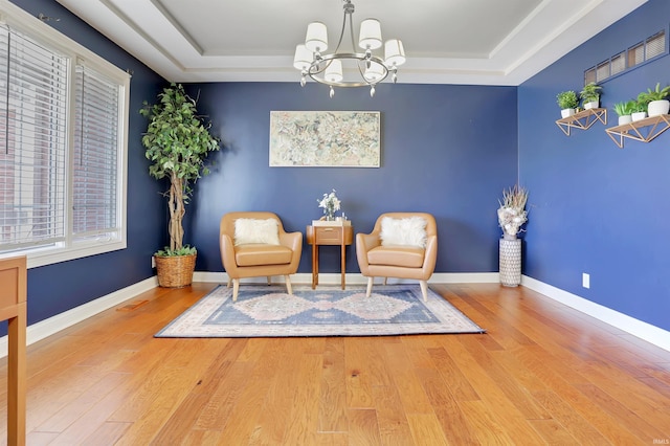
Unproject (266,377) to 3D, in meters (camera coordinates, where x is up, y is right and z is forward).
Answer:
(-0.83, -0.37, 1.83)

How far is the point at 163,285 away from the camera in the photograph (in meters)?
3.82

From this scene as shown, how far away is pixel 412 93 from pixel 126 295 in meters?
3.90

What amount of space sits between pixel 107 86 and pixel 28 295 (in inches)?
75.7

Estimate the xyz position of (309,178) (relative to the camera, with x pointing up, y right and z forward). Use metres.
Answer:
(0.55, -0.32, 4.19)

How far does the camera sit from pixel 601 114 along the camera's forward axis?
2.86 meters

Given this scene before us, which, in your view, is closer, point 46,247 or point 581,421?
point 581,421

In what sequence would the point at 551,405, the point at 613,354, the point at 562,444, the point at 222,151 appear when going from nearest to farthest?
1. the point at 562,444
2. the point at 551,405
3. the point at 613,354
4. the point at 222,151

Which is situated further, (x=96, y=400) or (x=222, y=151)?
(x=222, y=151)

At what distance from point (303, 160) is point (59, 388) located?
309 cm

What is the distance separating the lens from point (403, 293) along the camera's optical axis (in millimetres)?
3574

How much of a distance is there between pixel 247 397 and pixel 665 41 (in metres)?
3.48

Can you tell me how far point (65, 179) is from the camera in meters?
2.61

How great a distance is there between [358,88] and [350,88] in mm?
104

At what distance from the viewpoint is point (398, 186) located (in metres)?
4.21

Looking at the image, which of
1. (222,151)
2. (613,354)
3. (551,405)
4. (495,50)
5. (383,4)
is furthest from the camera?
(222,151)

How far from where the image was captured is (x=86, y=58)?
9.13 ft

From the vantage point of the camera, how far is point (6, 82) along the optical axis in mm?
2104

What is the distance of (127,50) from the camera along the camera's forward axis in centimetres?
334

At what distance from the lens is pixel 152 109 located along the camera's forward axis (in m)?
3.73

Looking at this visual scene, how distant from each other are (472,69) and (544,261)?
2.28m

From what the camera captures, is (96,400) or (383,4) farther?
(383,4)

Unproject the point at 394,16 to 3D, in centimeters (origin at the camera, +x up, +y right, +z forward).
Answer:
(179, 51, 294)
